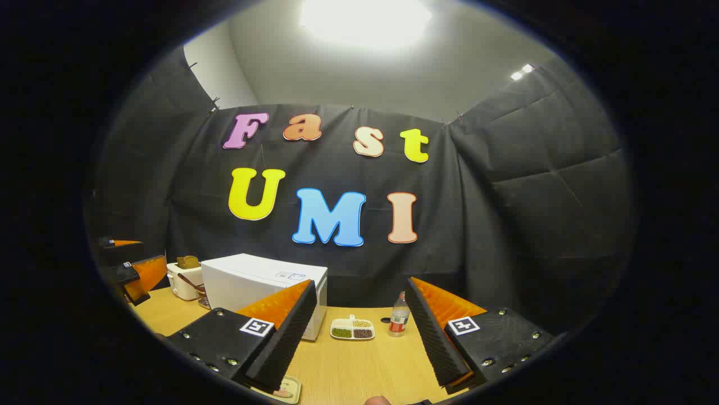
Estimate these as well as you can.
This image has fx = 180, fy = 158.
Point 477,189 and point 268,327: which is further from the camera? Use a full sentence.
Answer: Of point 477,189 and point 268,327, the one farther from the camera is point 477,189.
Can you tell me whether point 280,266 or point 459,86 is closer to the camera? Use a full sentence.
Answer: Looking at point 280,266 and point 459,86, the camera sits closer to point 280,266.
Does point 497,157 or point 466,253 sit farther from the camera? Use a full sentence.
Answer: Between point 497,157 and point 466,253, the greater distance from the camera belongs to point 466,253.
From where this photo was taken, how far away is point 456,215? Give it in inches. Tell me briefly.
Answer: The camera depth at point 456,215 is 35.8 inches.
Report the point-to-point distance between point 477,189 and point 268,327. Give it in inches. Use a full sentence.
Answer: Point 268,327 lies at a distance from point 477,189 of about 41.3 inches.
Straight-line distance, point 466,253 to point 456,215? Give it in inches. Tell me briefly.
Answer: Point 466,253 and point 456,215 sit about 9.7 inches from each other.
